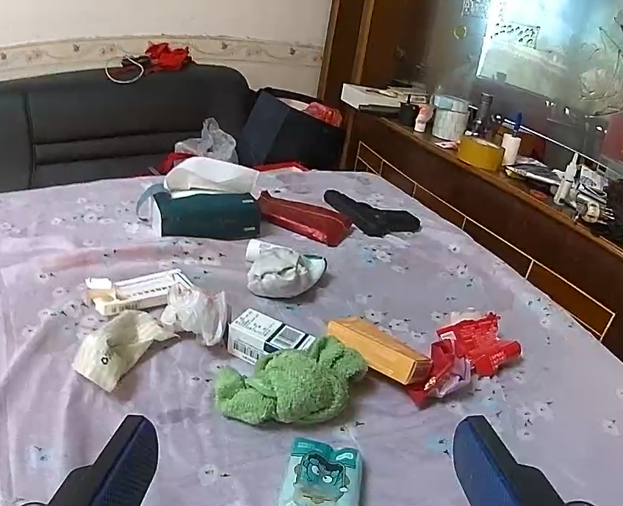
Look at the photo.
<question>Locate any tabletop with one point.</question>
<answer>16,399</answer>
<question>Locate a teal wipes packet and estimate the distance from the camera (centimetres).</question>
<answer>321,488, 28 cm</answer>
